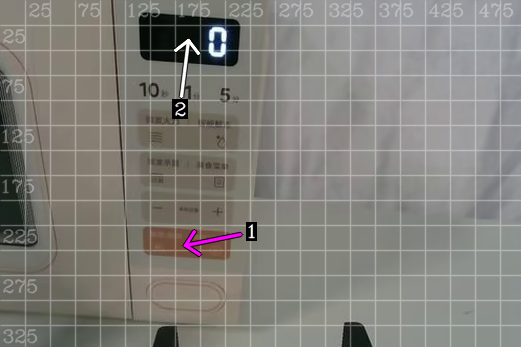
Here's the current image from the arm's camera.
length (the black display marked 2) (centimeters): 5.8
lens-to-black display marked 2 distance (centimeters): 24.3
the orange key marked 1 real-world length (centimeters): 6.5
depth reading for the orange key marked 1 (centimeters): 31.5
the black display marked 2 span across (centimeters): 2.6
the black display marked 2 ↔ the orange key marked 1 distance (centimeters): 14.8
